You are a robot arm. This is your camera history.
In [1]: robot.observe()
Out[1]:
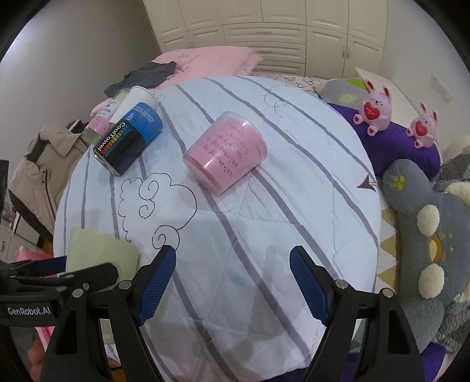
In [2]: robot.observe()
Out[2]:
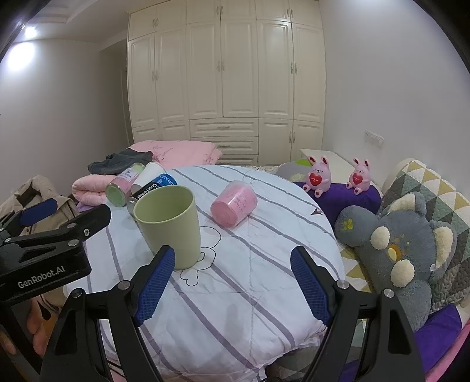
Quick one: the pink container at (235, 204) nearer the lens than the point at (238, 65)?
yes
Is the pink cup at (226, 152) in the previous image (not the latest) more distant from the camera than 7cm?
yes
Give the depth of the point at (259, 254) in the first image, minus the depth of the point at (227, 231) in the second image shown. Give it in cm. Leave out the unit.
-15.4
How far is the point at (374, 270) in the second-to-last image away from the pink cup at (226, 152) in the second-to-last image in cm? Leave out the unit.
19.7
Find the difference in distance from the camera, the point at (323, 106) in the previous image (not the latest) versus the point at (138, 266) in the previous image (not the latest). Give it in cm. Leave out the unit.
8.5
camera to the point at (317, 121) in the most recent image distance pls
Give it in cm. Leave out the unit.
179.7
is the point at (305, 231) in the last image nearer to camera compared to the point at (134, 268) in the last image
no
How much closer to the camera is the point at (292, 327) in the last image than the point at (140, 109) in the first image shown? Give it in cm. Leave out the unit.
6.2
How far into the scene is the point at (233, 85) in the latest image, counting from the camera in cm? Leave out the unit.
167.2
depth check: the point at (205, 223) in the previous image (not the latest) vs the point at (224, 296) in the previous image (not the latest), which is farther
point at (205, 223) in the previous image (not the latest)
